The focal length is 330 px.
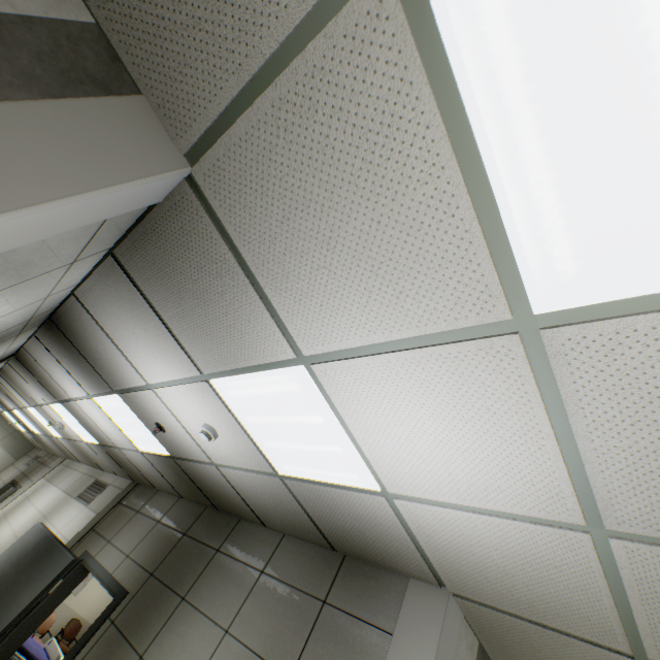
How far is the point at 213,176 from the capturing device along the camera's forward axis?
51.3 inches

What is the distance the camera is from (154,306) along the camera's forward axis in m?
2.15

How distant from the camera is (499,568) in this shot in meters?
1.81

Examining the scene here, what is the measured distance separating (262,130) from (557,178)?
880 millimetres

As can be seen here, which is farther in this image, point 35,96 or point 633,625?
point 633,625

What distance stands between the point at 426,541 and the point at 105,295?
2.74 m

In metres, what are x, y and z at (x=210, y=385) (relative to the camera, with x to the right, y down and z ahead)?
(-0.85, 0.40, 2.37)

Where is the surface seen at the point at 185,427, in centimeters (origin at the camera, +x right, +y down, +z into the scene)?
(-138, 93, 315)

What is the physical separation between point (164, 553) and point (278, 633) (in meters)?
2.25

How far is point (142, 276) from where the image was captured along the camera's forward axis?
6.53 feet

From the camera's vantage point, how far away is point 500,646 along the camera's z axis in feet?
7.66

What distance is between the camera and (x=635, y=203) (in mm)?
748

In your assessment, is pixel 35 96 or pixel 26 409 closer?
pixel 35 96

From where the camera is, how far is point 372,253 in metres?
1.14

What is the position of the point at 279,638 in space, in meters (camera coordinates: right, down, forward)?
(-0.39, 2.39, 2.56)

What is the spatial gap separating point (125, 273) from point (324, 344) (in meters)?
1.44

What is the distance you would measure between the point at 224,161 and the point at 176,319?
3.76ft

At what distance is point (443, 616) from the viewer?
2.16 meters

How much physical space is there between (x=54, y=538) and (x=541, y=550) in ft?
22.3

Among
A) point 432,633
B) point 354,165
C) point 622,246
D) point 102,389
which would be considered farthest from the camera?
point 102,389

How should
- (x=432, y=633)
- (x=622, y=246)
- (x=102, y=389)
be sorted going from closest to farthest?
(x=622, y=246) → (x=432, y=633) → (x=102, y=389)

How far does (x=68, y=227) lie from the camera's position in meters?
1.21
